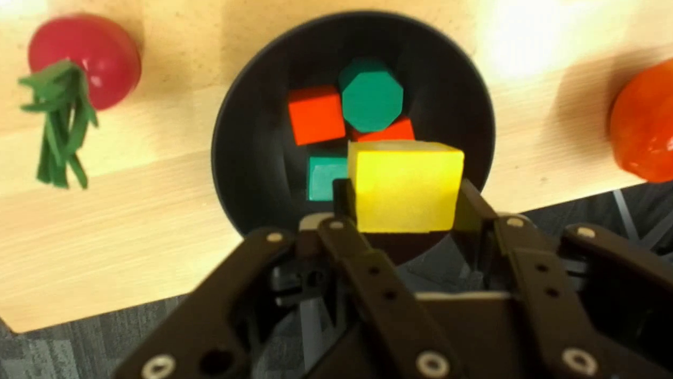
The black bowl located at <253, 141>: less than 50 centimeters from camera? yes
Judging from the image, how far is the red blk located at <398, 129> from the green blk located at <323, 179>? 6.1 centimeters or so.
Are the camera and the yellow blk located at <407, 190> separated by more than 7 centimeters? yes
